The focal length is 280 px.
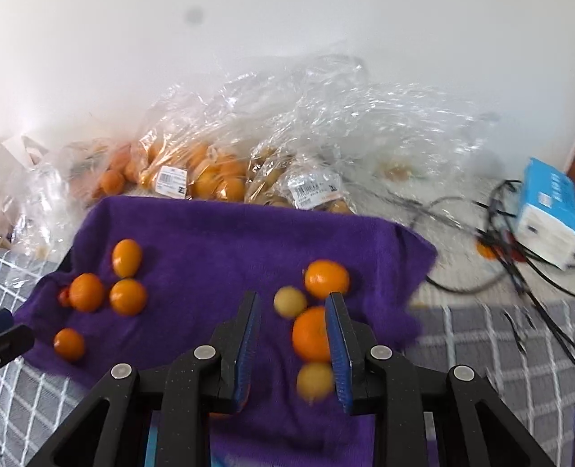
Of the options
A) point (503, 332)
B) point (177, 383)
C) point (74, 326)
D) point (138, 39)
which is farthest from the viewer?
point (138, 39)

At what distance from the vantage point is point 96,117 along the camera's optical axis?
389 mm

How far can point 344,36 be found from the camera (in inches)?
10.36

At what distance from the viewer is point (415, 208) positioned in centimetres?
28.3

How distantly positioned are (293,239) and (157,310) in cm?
14.4

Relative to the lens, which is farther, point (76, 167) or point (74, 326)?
point (76, 167)

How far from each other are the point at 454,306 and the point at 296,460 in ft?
0.59

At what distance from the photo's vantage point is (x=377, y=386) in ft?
0.22

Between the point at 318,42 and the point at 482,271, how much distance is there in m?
0.32

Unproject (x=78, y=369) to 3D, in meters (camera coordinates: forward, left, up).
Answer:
(0.175, 0.190, -0.124)

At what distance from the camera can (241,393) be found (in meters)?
0.07

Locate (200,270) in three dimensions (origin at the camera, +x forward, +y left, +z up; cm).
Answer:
(25.6, 8.4, -3.6)

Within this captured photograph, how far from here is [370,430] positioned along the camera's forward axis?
0.432 feet

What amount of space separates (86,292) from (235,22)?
1.143 ft

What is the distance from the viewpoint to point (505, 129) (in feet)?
0.95

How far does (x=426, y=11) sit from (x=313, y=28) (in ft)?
0.46

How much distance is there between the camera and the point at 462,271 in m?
0.23

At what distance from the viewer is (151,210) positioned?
28.4cm

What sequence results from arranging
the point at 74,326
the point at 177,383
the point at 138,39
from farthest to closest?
the point at 138,39, the point at 74,326, the point at 177,383

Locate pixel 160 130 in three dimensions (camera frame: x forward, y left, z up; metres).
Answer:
(0.328, 0.172, 0.138)

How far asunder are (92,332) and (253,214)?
0.20 metres

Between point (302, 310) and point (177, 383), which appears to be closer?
point (177, 383)

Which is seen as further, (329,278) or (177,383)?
(329,278)
